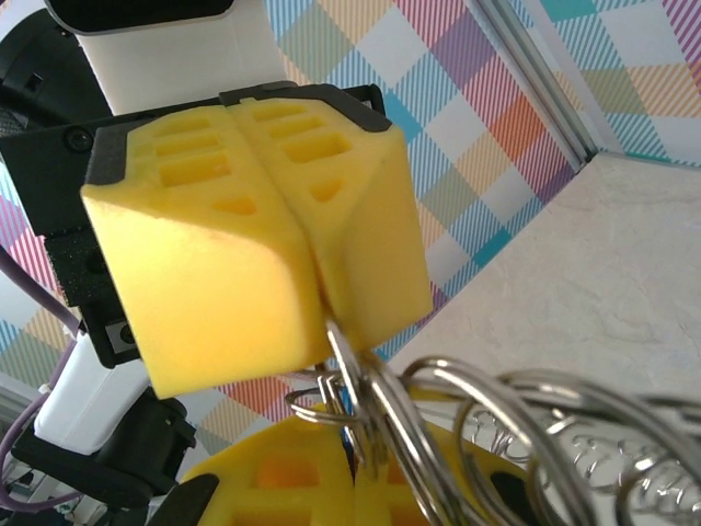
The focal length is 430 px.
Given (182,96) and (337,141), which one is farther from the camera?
(182,96)

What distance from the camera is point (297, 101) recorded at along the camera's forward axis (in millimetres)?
90

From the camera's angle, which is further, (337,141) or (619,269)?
(619,269)

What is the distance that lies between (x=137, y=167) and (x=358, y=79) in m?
0.678

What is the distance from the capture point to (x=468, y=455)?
0.068 m

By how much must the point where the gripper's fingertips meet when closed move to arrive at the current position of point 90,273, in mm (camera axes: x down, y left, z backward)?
(-33, 68, -19)

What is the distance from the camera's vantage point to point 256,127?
7.9 centimetres

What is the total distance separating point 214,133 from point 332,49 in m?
0.655

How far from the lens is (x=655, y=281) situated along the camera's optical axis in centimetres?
54.3

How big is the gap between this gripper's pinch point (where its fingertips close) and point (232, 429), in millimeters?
853

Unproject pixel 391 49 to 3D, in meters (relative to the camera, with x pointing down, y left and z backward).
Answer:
(-0.339, -0.073, -0.677)

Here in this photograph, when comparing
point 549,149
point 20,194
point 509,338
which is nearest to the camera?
point 20,194

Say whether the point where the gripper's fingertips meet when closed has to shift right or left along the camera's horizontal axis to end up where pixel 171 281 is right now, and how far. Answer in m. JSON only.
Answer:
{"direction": "left", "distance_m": 0.024}

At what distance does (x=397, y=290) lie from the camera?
0.061 m

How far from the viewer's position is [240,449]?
7.1 centimetres

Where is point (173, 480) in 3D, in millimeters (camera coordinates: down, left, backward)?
(208, 165, -411)

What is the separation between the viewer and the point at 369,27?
2.160ft

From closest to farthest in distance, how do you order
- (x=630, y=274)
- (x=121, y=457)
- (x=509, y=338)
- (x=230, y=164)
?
(x=230, y=164)
(x=121, y=457)
(x=630, y=274)
(x=509, y=338)

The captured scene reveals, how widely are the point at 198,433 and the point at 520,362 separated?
0.619 meters

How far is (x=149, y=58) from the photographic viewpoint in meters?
0.106

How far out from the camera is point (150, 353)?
0.062m

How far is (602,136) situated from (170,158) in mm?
865

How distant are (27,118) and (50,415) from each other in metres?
0.260

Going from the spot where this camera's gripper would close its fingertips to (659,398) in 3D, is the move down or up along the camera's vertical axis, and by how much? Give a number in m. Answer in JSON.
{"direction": "down", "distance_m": 0.104}

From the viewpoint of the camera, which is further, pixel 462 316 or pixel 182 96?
pixel 462 316

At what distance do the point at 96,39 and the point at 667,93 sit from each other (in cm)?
69.4

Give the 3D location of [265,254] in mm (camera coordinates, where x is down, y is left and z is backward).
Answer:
(-1, 9, -47)
